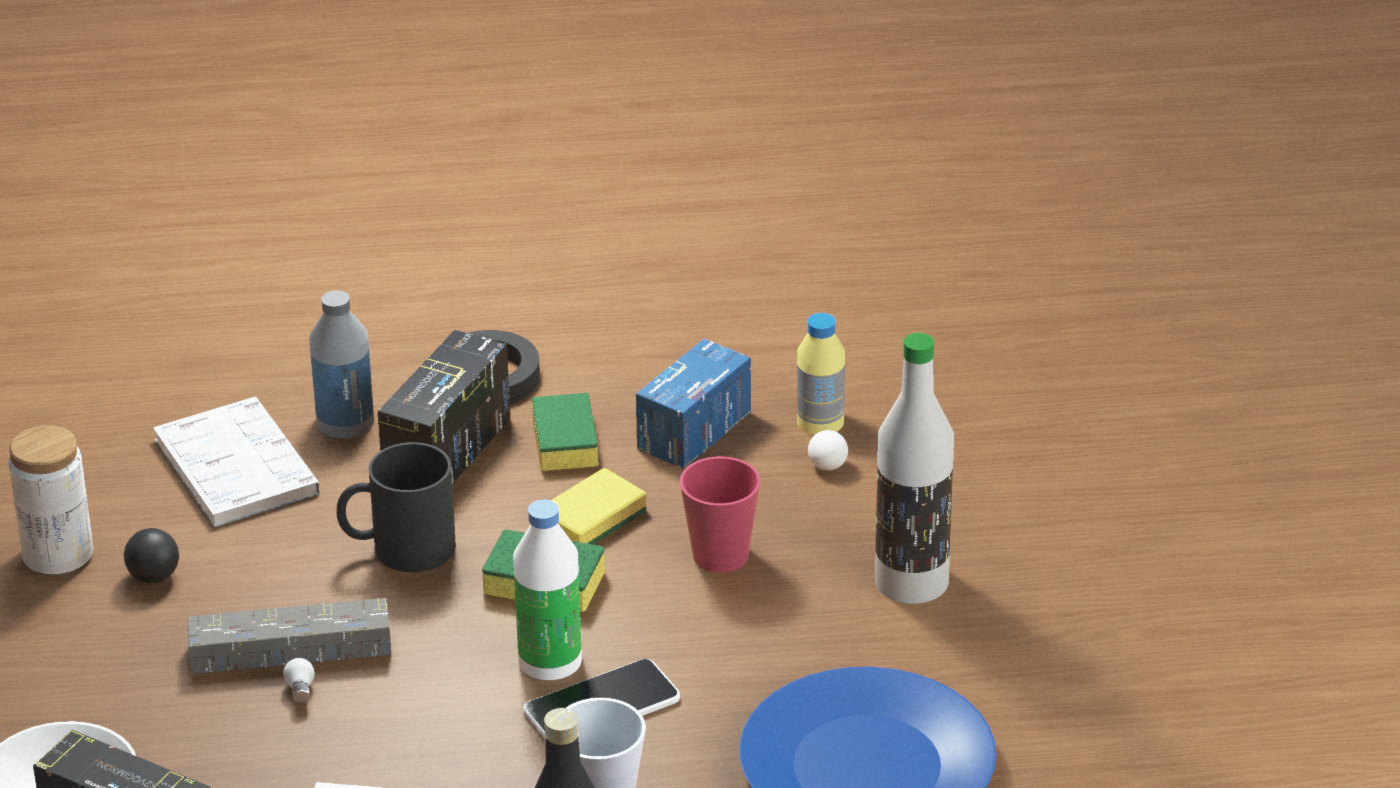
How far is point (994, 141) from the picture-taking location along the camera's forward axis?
452.1 centimetres

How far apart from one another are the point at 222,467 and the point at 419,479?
235 millimetres

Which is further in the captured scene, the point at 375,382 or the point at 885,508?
the point at 375,382

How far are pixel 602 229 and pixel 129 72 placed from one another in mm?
704

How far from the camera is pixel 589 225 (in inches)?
172.44

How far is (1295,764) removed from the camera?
3.60m

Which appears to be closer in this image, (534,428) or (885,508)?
(885,508)

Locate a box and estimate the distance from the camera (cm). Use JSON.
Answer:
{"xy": [452, 400], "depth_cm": 392.8}

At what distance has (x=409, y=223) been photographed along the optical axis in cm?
438.7

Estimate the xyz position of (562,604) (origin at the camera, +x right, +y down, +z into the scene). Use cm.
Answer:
(-13.5, 20.7, 366.3)

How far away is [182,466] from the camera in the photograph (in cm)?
397.8

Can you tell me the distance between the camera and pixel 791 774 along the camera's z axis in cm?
358.9

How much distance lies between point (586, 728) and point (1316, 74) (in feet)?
5.13

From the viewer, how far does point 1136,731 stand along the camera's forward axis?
3.64m

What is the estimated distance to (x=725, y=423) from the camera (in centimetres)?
403.5

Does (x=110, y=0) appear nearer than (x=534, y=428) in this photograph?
No

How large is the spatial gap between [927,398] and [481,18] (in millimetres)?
1294

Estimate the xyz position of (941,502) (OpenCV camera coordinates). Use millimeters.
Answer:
(243, 109, 3742)
